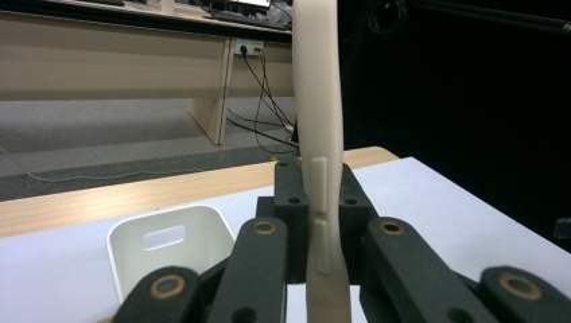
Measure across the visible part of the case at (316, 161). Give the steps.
Actual size: about 1.1 cm
Edges: (302, 162), (343, 160)
Size in the image = sqrt((343 - 302)^2 + (162 - 160)^2) = 41 px
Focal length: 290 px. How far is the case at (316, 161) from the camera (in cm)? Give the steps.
Depth = focal length * actual size / size in the image = 290 * 1.1 / 41 = 7.8 cm
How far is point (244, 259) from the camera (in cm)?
6.1
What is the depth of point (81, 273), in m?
0.30
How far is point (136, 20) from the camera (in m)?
1.13
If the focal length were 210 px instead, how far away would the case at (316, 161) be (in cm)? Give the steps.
Depth = focal length * actual size / size in the image = 210 * 1.1 / 41 = 5.6 cm
